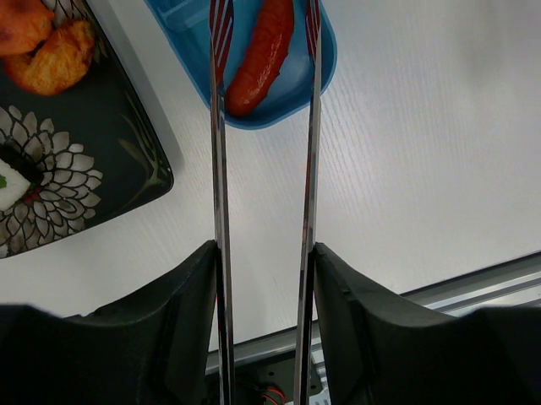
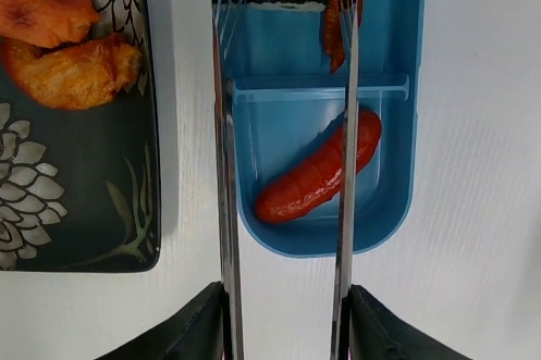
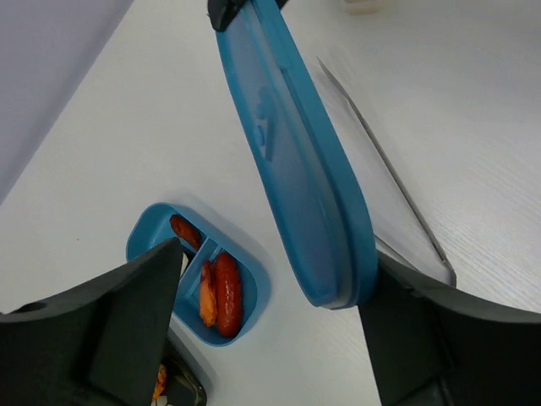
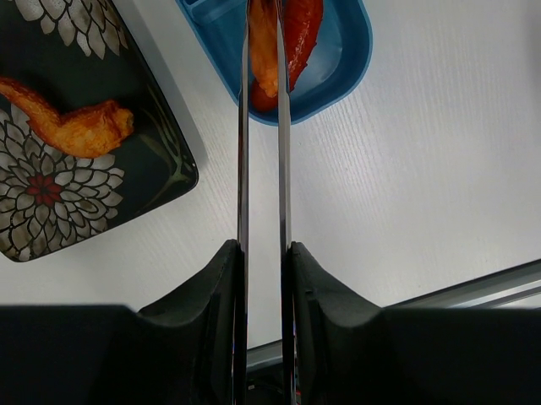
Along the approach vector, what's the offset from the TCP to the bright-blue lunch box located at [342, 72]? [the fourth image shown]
About 15.3 centimeters.
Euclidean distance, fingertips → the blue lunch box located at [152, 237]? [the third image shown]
About 33.0 centimeters.
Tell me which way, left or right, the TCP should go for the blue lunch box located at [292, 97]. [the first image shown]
Right.
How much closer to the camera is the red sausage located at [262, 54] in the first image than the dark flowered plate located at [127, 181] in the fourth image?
4.0 centimeters.
